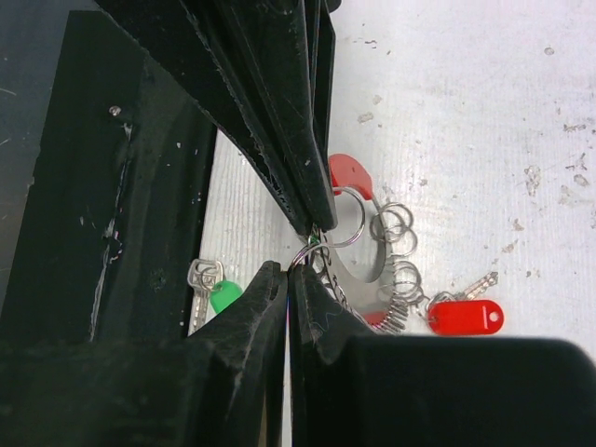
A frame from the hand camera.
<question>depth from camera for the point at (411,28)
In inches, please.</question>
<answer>Maybe 12.1 inches.</answer>
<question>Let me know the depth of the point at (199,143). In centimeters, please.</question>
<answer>Somewhere near 30.0 centimeters.</answer>
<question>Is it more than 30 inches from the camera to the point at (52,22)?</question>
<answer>nope</answer>
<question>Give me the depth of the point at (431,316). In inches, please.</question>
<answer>Approximately 10.4 inches.</answer>
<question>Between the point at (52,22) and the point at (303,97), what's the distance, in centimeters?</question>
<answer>Approximately 32.5 centimeters.</answer>
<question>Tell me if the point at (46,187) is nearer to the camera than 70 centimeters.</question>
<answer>yep</answer>
